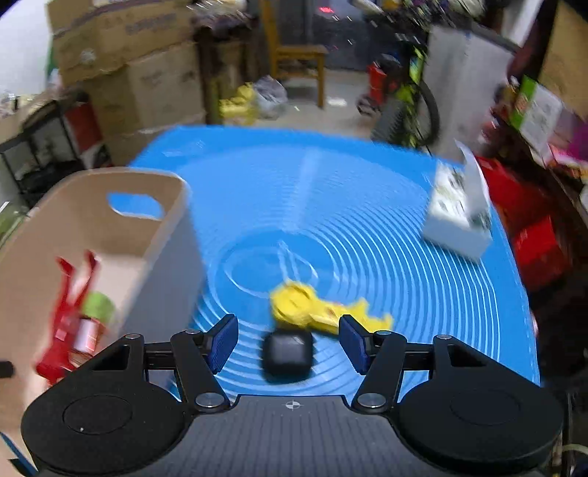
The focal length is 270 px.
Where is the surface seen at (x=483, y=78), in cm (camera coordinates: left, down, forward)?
(-87.4, -82.5, 81.6)

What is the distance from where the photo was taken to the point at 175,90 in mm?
821

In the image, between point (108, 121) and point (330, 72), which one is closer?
point (108, 121)

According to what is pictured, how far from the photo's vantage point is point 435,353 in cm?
7.6

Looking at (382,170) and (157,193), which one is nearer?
(157,193)

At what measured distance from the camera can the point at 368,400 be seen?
58mm

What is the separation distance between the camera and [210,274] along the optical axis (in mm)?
296

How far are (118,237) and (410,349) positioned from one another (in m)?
0.34

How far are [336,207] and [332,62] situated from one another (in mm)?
2957

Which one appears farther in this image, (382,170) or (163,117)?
(163,117)

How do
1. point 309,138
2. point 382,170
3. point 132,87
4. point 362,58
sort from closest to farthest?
point 382,170 → point 309,138 → point 132,87 → point 362,58

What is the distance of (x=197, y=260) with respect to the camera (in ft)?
0.82

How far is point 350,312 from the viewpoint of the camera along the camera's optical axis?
24.6 centimetres

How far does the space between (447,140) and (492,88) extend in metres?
0.39

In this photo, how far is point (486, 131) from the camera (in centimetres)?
92.0

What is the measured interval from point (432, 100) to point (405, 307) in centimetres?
122.1

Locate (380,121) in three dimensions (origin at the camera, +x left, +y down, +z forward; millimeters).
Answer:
(-199, -310, 544)

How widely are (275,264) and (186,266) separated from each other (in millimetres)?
109

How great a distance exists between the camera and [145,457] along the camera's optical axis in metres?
0.04

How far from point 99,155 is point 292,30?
2421mm

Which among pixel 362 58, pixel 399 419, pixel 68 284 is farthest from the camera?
pixel 362 58

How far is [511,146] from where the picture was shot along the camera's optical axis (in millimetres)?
809

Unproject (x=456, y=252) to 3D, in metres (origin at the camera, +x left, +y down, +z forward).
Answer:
(-0.212, -0.007, 0.310)
